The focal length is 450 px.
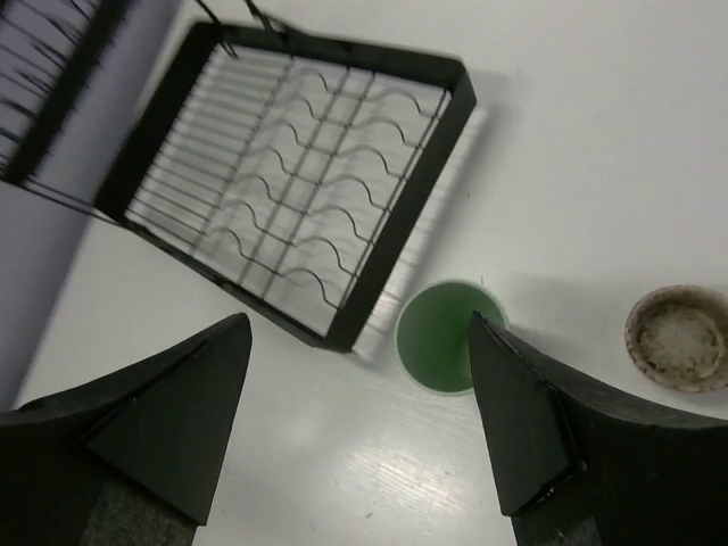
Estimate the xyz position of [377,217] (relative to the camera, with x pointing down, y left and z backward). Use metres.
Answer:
(-0.052, -0.004, -0.446)

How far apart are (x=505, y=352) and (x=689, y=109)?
381mm

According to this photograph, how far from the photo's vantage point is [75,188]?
2.242 ft

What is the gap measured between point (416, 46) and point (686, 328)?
1.281 feet

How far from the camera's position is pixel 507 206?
0.41 meters

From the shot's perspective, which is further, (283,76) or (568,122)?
(283,76)

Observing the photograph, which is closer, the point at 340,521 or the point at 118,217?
the point at 340,521

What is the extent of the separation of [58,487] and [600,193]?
41.0cm

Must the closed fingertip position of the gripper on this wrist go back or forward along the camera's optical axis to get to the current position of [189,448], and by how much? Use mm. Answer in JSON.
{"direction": "back", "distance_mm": 47}

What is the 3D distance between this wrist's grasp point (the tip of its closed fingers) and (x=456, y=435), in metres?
0.27

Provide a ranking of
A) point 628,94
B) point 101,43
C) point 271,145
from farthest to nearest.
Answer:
point 271,145
point 628,94
point 101,43

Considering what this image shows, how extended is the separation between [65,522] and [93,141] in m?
0.78

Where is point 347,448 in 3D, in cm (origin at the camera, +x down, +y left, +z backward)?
(16.5, 2.4, -41.3)

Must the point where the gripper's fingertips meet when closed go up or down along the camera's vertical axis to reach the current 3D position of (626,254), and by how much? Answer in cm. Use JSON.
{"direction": "up", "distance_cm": 3.2}

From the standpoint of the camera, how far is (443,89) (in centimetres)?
44.5

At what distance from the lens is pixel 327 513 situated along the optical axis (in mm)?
404

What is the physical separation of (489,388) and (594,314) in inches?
10.92

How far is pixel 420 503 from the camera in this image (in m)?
0.37

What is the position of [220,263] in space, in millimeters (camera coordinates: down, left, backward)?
(-8, 177, -516)

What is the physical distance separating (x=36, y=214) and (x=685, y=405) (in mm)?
804

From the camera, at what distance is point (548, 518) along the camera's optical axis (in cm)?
8.1

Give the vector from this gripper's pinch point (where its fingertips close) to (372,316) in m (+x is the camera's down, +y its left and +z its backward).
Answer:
(0.027, -0.005, -0.288)

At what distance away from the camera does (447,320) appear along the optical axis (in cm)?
35.6

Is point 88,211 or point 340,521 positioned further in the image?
point 88,211

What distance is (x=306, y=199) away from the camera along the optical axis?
19.10 inches

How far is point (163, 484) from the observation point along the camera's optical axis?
9.0cm

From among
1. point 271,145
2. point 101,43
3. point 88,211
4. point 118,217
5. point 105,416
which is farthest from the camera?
point 88,211
